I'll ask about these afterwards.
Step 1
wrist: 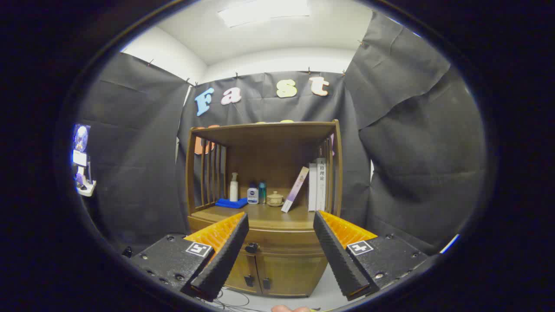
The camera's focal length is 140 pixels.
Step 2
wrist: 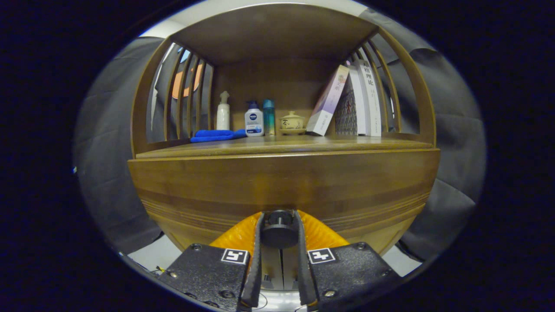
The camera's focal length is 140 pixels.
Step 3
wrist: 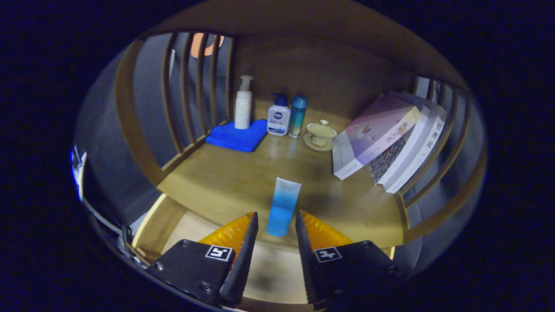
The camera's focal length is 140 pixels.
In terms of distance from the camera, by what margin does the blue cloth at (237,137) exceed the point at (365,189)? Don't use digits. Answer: seven centimetres
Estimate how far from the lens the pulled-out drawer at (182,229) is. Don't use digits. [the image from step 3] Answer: twenty-three centimetres
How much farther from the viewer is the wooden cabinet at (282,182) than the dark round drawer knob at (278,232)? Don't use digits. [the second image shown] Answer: four centimetres
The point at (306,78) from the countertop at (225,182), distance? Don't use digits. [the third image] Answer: thirty-four centimetres
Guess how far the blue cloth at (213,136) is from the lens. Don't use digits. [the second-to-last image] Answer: thirty-five centimetres
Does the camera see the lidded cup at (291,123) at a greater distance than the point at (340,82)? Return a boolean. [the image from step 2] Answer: true
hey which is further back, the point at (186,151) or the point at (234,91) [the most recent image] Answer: the point at (234,91)
